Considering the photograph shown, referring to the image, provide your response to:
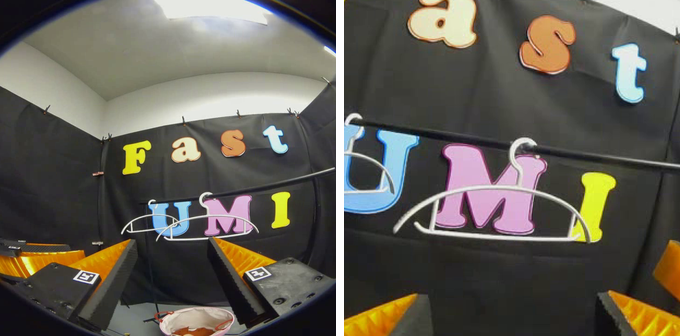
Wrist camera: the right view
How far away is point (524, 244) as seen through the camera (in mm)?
1191

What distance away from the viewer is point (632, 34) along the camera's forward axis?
1.322 m

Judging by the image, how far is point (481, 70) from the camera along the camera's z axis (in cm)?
112.2

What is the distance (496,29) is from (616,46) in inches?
20.12

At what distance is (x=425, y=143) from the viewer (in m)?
1.061

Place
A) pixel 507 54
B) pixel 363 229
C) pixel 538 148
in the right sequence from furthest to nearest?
1. pixel 507 54
2. pixel 363 229
3. pixel 538 148

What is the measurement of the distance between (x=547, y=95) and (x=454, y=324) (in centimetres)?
99.1

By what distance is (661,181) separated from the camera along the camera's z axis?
54.60 inches

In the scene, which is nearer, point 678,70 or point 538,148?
point 538,148

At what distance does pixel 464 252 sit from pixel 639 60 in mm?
1093

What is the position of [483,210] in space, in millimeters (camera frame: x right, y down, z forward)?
(-94, 157, 1127)

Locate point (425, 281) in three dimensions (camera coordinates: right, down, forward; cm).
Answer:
(-28.5, 43.4, 108.0)

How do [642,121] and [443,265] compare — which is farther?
[642,121]

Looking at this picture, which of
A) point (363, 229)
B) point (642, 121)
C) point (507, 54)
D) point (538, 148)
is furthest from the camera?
point (642, 121)

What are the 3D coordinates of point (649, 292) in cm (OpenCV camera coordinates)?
(57.7, 61.9, 132.8)

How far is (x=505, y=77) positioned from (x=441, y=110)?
0.853ft

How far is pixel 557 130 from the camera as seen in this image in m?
1.223

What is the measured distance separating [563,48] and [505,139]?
45.3cm

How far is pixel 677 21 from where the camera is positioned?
5.102ft

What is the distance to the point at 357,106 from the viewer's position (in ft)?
3.225

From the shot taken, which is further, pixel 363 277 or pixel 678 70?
pixel 678 70

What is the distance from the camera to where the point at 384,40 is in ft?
3.286

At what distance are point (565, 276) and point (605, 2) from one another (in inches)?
51.37
